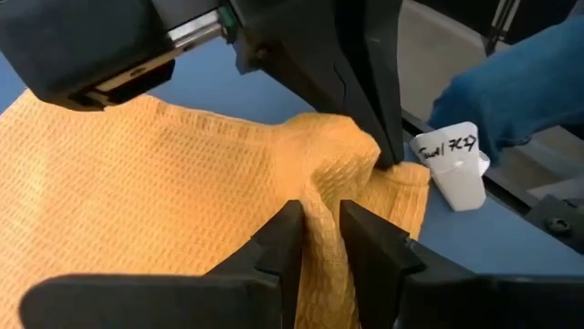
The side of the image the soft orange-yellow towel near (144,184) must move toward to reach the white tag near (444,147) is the right.
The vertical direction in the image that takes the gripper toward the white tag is up.
